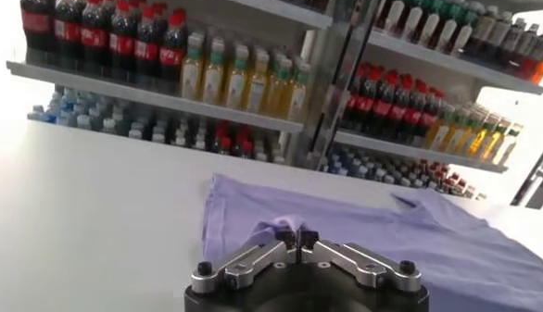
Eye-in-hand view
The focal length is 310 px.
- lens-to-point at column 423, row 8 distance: 1.055 m.
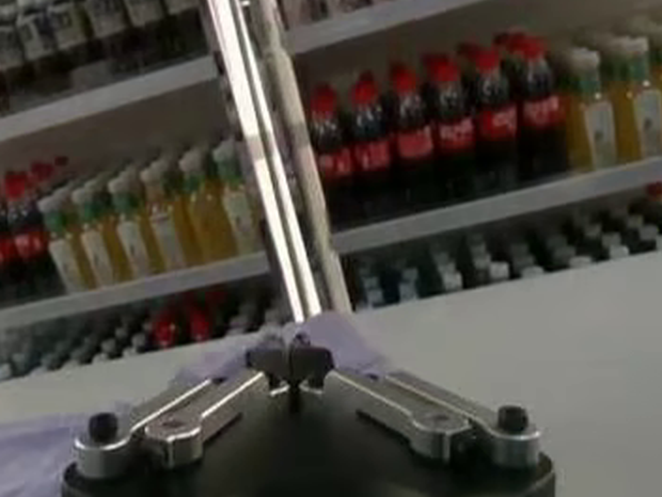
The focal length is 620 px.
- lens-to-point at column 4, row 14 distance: 1.095 m.
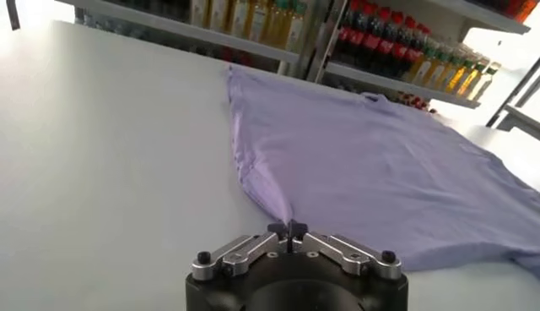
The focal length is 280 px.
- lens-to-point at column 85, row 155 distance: 0.263 m.
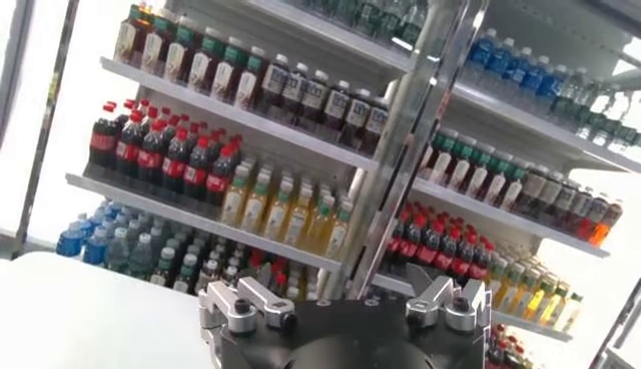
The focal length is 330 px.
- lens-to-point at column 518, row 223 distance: 1.188 m.
